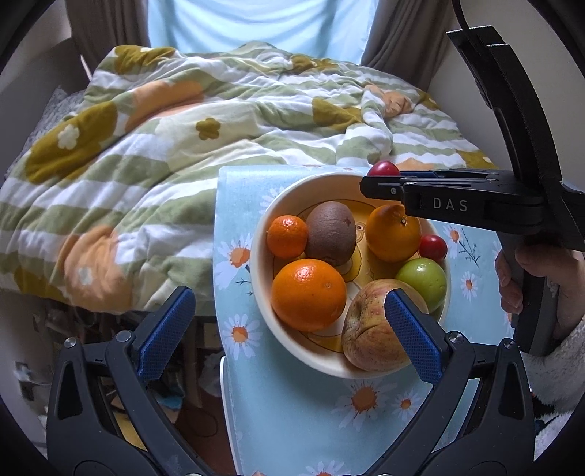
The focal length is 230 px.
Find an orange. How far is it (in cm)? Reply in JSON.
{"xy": [307, 298], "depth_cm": 14.7}
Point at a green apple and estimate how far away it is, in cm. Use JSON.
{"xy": [421, 273], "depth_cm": 16.4}
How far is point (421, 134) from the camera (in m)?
0.712
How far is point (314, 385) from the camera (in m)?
0.158
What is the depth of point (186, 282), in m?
0.348
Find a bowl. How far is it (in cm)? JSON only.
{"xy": [320, 351], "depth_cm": 16.0}
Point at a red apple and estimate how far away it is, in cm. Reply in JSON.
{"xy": [384, 167], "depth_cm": 18.7}
